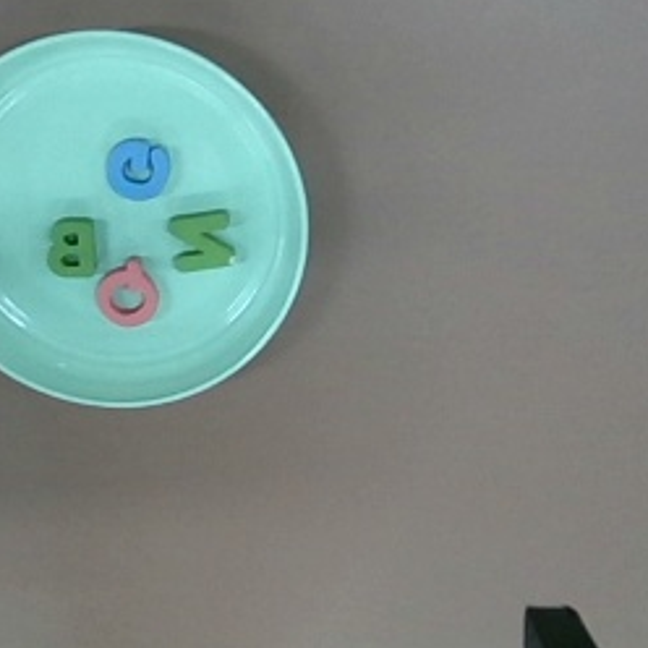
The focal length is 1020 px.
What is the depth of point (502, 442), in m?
0.578
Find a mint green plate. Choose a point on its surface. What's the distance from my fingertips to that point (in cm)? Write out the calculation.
Where the fingertips would meet: pixel (226, 628), depth ≈ 16.4 cm
Mint green plate: pixel (22, 210), depth ≈ 52.9 cm
Forward = object depth - fingertip depth = 52.9 - 16.4 = 36.5 cm
Right of the fingertips ≈ -13.1 cm
Down from the fingertips ≈ -8.6 cm
Total distance = √(forward² + right² + down²) = √(36.5² + (-13.1)² + (-8.6)²) = 39.7 cm
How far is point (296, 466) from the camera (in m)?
0.583
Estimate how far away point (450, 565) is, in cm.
60.5
